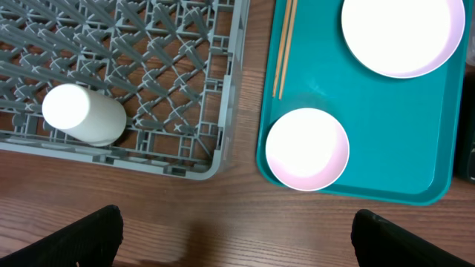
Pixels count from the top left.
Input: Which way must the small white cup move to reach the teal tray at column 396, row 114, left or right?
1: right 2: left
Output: 1
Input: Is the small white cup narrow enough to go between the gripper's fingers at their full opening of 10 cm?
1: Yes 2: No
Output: 1
